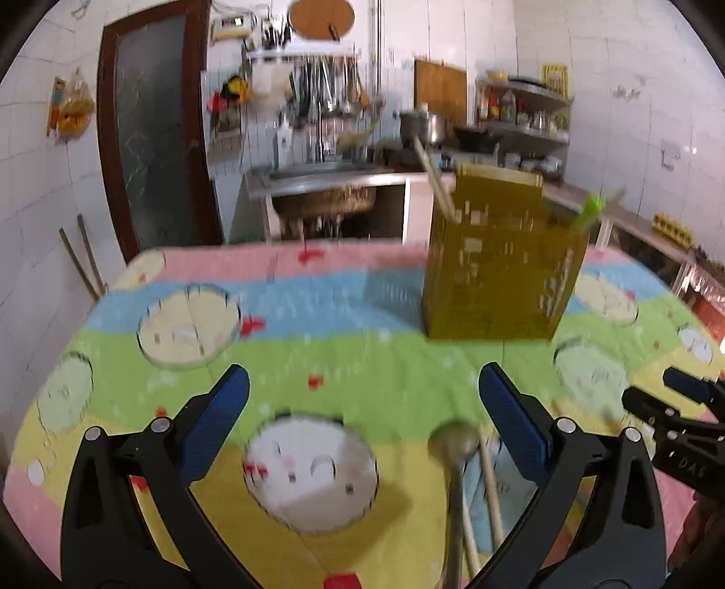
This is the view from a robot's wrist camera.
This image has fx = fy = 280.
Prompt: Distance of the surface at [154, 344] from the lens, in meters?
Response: Close to 0.242 meters.

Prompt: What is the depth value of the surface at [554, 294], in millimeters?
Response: Roughly 233 millimeters.

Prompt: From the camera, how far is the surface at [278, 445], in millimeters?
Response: Maybe 176 millimeters.

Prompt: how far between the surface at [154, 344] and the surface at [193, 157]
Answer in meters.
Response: Somewhere around 1.326 meters.

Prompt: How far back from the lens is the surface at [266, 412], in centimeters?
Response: The camera is 19.9 centimeters from the surface at [266, 412].

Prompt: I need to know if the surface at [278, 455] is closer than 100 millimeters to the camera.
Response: No.

